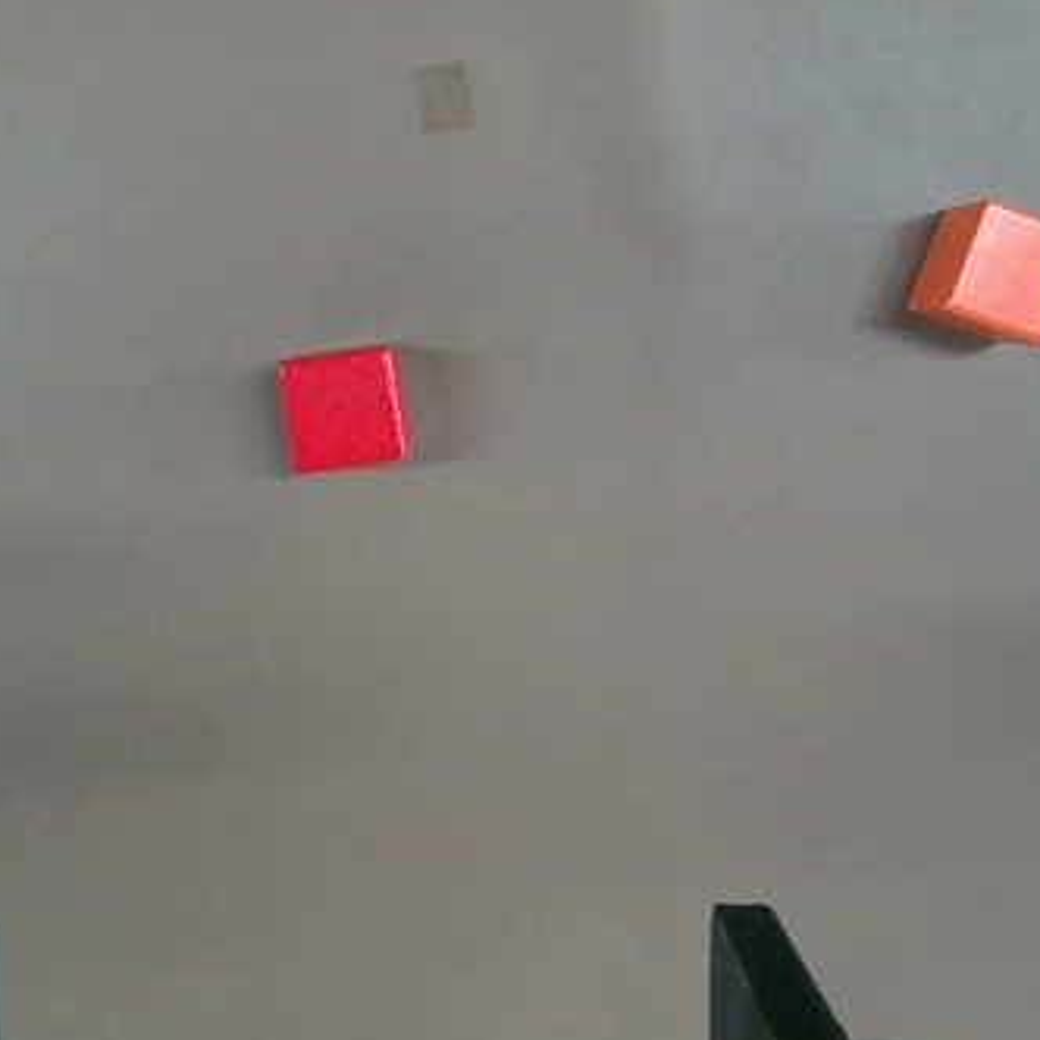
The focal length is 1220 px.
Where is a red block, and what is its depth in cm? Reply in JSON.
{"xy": [339, 396], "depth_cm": 52.7}
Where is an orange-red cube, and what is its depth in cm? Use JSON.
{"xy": [1000, 270], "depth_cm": 51.3}
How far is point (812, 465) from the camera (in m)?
0.57
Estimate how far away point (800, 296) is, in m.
0.56
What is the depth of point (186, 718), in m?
0.59
